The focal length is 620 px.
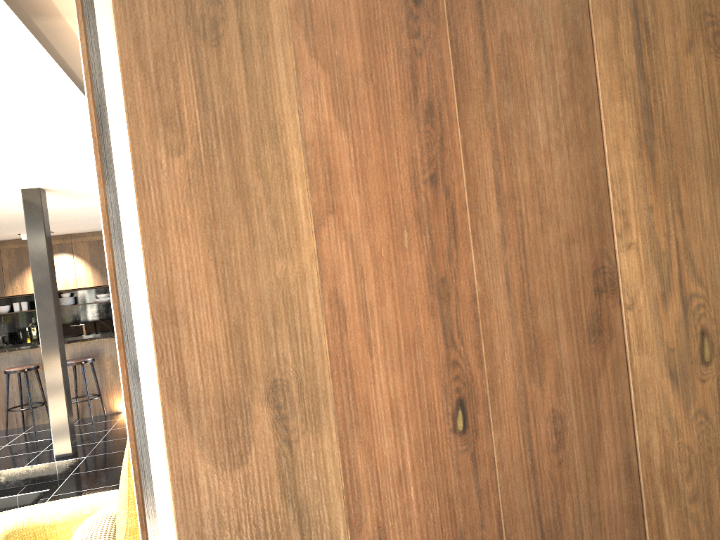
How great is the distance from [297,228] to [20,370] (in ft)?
25.3

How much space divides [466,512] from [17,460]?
645 cm

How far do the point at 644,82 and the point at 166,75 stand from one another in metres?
0.93

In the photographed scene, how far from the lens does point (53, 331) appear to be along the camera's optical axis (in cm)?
621

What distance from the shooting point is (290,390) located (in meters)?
1.13

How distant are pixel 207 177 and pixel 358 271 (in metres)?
0.32

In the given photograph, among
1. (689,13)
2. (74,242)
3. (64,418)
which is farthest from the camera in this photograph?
(74,242)

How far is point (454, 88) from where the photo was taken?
119 cm

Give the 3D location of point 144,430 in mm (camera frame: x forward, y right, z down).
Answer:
(1263, -436, 308)

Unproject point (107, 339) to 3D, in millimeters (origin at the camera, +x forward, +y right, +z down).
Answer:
(8194, -3313, 807)

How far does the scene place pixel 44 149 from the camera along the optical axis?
468 cm

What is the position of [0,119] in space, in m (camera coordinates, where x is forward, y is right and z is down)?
(3.82, -2.20, -0.97)

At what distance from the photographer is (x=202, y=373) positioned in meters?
1.10

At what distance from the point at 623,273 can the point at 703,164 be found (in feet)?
0.96

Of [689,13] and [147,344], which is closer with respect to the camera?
[147,344]

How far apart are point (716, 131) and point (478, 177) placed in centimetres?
53

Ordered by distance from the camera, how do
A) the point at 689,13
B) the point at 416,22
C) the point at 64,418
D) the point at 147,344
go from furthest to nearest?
1. the point at 64,418
2. the point at 689,13
3. the point at 416,22
4. the point at 147,344

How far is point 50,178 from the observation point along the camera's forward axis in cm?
578

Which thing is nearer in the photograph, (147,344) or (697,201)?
(147,344)

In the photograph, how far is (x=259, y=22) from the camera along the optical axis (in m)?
1.12

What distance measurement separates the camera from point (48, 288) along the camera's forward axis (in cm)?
620

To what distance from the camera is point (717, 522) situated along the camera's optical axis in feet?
4.24

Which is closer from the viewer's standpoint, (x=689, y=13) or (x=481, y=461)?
(x=481, y=461)
